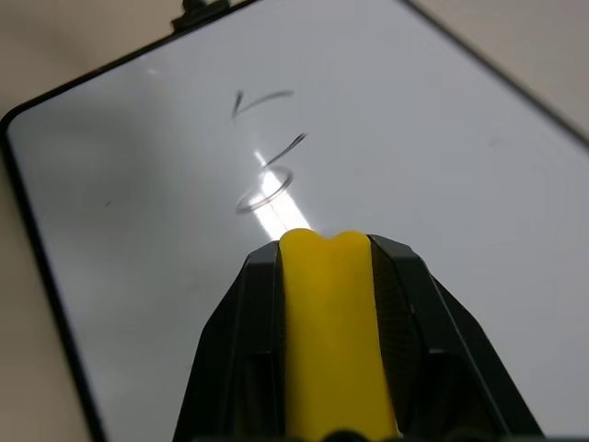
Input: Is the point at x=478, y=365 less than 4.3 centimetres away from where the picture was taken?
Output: no
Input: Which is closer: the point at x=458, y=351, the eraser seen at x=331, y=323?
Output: Closer: the point at x=458, y=351
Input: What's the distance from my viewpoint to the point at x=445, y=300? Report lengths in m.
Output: The camera is 0.069 metres from the point at x=445, y=300.
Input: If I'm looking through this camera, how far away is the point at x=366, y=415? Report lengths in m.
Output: I'd say 0.074 metres.
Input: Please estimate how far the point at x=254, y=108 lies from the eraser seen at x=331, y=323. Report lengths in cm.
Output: Roughly 10.1 centimetres.
